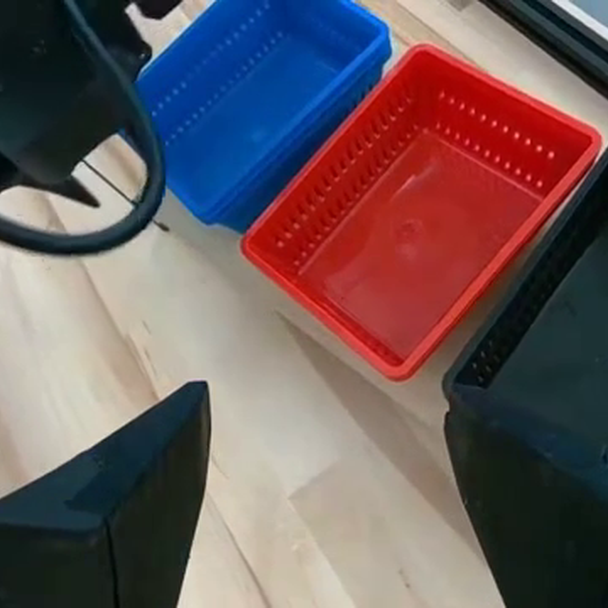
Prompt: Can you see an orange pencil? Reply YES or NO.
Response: NO

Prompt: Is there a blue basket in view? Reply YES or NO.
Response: YES

